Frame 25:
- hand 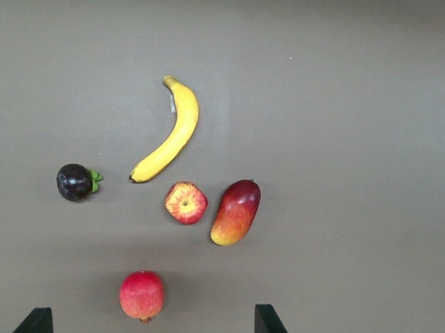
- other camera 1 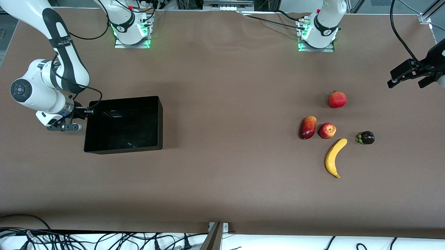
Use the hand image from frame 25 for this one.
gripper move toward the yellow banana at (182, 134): 1.7 cm to the right, 11.0 cm up, 41.7 cm forward.
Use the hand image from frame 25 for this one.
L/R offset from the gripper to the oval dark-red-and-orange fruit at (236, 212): 10.6 cm to the right.
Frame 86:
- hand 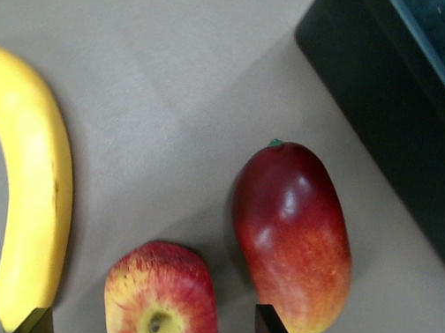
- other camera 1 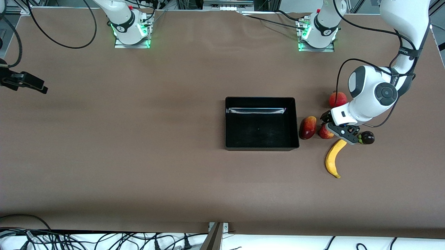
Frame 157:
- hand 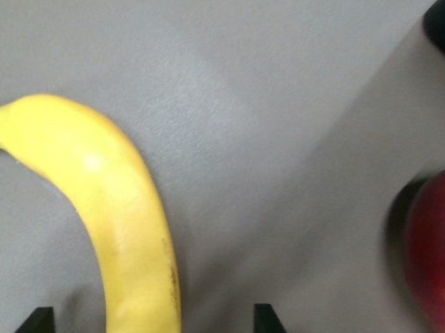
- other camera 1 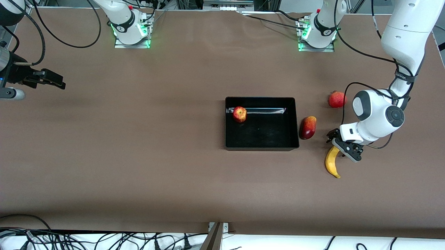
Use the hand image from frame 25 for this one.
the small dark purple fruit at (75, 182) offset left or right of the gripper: 15.6 cm to the left.
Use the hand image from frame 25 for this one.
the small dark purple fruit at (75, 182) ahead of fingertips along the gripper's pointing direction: 39.6 cm.
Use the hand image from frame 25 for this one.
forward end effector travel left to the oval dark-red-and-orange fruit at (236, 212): 40.1 cm.
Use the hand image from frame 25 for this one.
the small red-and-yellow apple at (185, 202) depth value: 55.3 cm.
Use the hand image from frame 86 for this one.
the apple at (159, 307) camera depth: 18.1 cm.
